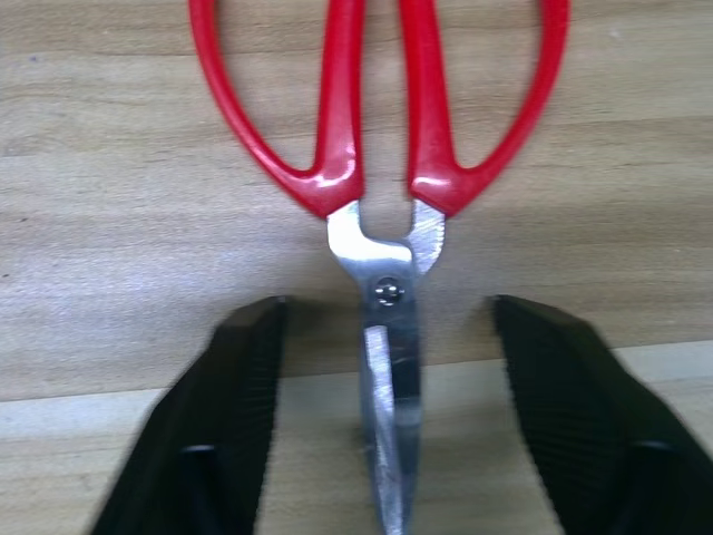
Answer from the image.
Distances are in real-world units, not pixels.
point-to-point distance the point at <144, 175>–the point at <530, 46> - 9.5 centimetres
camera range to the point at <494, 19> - 10.2 centimetres
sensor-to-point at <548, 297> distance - 10.7 centimetres
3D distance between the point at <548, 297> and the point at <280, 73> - 8.3 centimetres
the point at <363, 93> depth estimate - 10.1 centimetres
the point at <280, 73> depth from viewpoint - 10.0 centimetres
